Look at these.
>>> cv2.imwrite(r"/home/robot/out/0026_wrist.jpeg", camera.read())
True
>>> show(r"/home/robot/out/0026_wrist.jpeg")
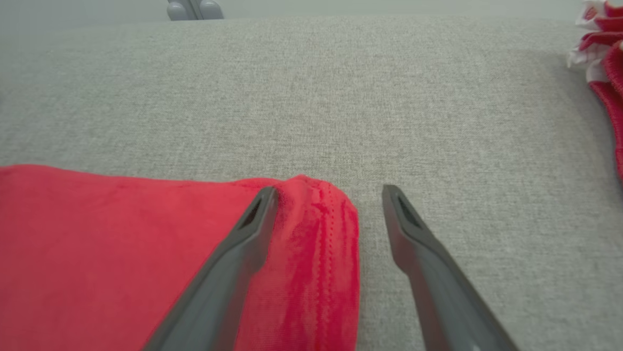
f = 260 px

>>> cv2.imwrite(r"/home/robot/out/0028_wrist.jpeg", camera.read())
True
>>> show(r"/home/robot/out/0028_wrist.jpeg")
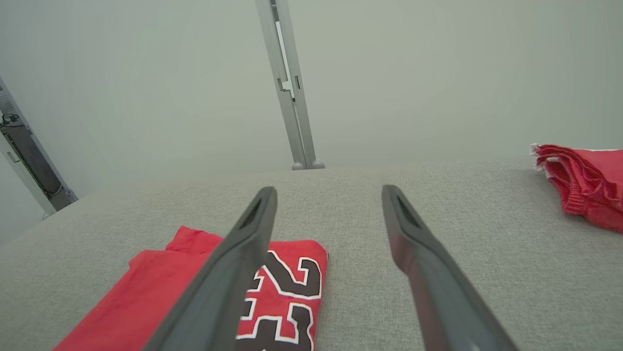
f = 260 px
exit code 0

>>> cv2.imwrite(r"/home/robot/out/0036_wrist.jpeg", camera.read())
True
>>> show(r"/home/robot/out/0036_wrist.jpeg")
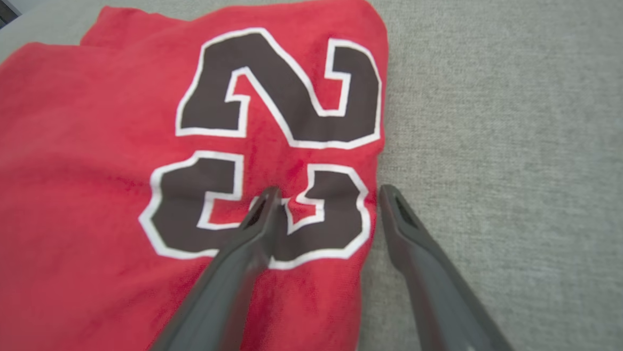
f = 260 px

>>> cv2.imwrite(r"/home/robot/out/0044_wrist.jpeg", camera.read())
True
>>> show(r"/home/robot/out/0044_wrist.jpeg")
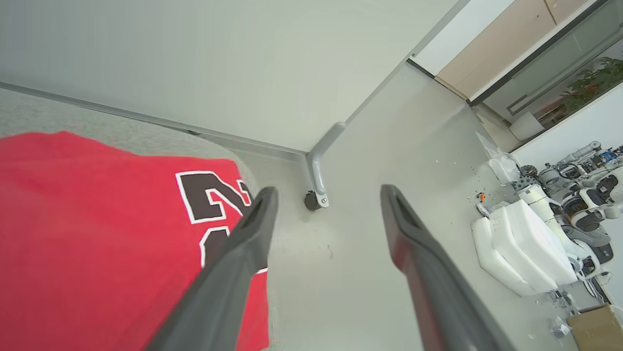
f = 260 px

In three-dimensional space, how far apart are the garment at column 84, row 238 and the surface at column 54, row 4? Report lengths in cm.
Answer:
48.5
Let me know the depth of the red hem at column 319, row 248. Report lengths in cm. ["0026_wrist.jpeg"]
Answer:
10.1
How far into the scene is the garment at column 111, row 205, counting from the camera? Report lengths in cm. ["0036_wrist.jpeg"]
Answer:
10.1
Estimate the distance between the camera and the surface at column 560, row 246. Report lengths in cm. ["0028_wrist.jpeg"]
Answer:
24.0
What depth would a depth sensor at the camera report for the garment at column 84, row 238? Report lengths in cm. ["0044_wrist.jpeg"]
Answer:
15.7
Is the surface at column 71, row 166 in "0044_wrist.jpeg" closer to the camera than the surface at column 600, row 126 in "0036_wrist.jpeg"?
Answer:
No.
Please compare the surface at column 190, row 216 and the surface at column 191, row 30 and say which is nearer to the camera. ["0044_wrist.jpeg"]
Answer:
surface at column 190, row 216
